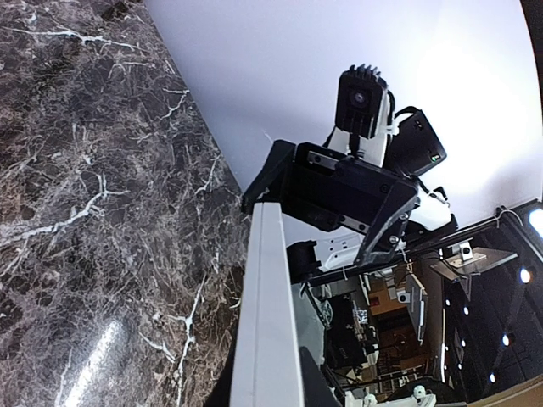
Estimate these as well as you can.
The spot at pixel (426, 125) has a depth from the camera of 10.1 inches.
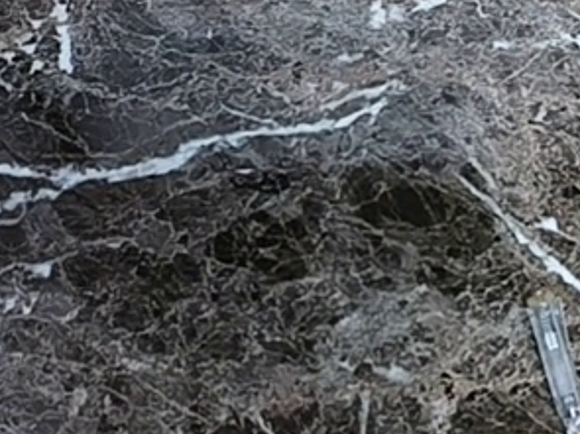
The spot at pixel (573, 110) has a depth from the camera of 12.2 inches.
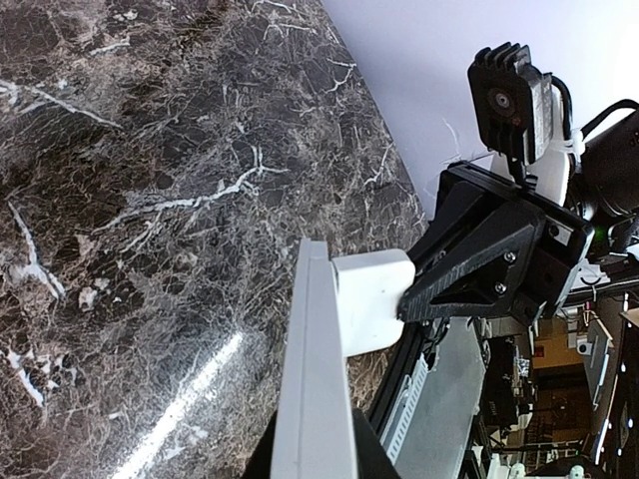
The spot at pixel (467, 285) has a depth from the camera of 6.9 inches.
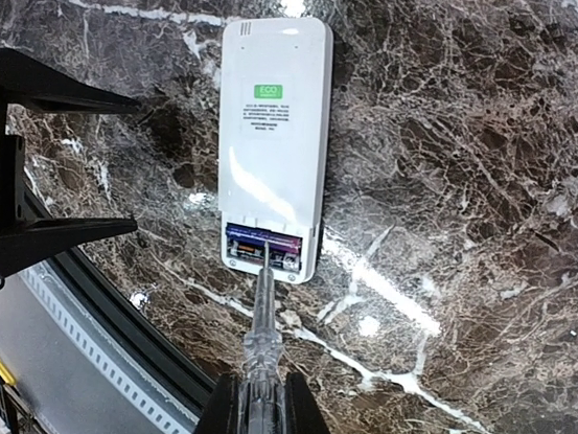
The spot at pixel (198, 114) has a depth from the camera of 7.9 inches.
